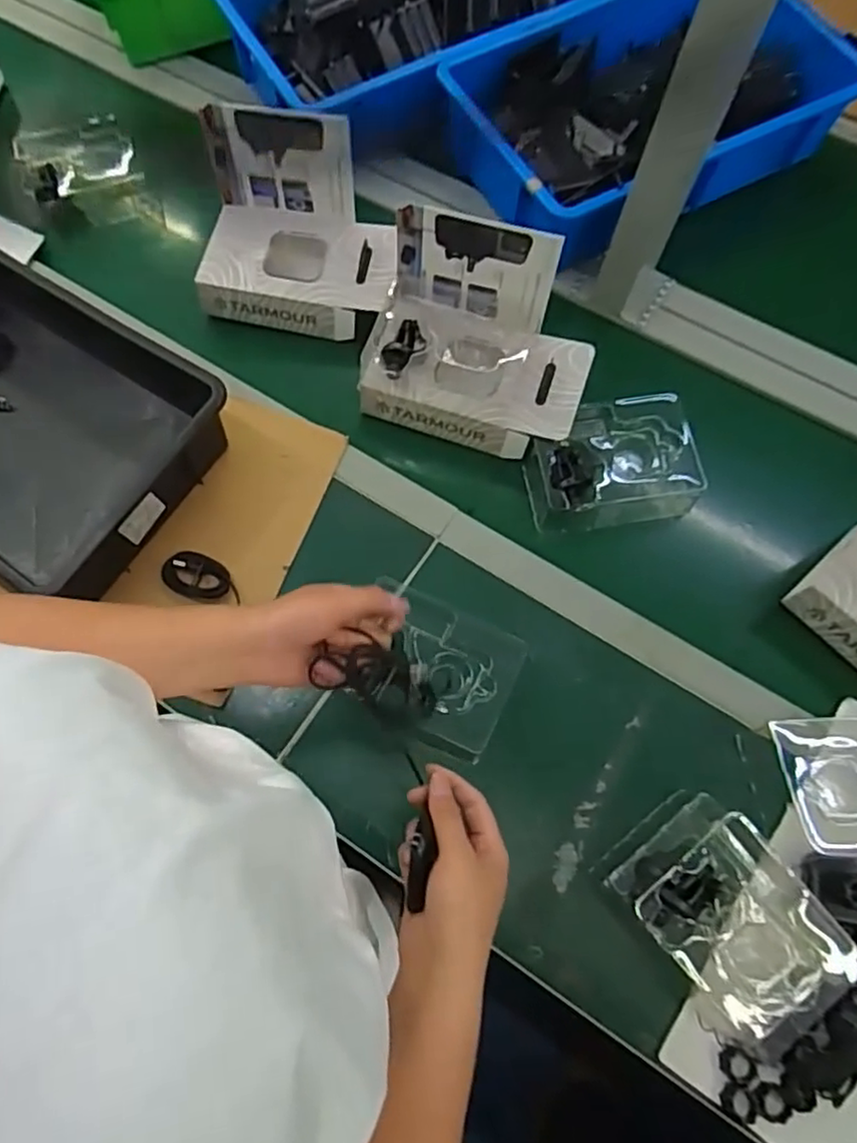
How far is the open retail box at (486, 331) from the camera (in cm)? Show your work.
Edge pixels: (509, 224), (454, 443)
True size ≈ 22.9 cm
Size in pixels = sqrt((509 - 454)^2 + (443 - 224)^2) = 226 px
Focal length ≈ 670 px
Depth = focal length * true size / size in pixels = 670 * 22.9 / 226 = 67.9 cm
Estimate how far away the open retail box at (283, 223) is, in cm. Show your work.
Edge pixels: (295, 110), (296, 335)
True size ≈ 24.6 cm
Size in pixels = sqrt((296 - 295)^2 + (335 - 110)^2) = 225 px
Depth = focal length * true size / size in pixels = 670 * 24.6 / 225 = 73.3 cm
